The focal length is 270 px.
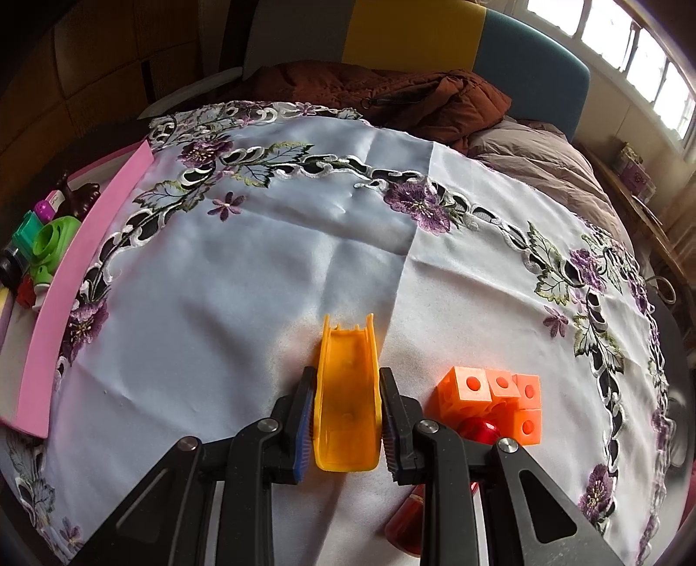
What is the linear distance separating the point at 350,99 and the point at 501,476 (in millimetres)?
574

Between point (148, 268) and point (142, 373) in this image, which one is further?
point (148, 268)

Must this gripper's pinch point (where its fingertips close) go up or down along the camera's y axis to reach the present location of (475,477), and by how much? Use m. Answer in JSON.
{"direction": "down", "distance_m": 0.017}

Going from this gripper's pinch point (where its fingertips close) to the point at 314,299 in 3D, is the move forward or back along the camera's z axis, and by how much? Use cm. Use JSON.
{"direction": "forward", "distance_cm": 1.9}

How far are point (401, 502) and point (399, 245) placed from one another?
154 mm

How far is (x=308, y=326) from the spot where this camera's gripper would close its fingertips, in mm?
34

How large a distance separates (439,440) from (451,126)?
0.529m

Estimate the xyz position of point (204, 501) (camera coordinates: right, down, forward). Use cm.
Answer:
(-4.2, 5.8, 5.5)

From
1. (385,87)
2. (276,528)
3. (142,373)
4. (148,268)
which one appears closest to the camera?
(276,528)

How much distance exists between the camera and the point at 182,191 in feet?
0.640

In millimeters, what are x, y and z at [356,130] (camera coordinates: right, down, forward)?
(12, -204, 266)

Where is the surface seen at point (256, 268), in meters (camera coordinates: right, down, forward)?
(-0.054, -0.021, 0.153)

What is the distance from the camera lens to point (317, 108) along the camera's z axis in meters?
0.299

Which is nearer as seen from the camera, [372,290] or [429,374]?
[429,374]

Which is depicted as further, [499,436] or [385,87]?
[385,87]

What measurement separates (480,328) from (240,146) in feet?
0.915

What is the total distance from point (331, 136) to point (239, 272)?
199 millimetres

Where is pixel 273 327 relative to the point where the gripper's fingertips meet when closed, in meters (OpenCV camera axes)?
(-0.039, -0.024, 0.007)

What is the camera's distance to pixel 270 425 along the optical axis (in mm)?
79

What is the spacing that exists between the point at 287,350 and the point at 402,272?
0.085 metres

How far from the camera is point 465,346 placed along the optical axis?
147 mm

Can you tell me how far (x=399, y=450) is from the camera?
72 mm

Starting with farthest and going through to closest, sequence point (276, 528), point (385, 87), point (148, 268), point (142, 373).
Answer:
1. point (385, 87)
2. point (148, 268)
3. point (142, 373)
4. point (276, 528)

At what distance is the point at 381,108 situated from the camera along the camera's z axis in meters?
0.426

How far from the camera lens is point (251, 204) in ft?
0.587

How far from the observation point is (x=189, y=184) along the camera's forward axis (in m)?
0.200

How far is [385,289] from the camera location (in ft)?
0.517
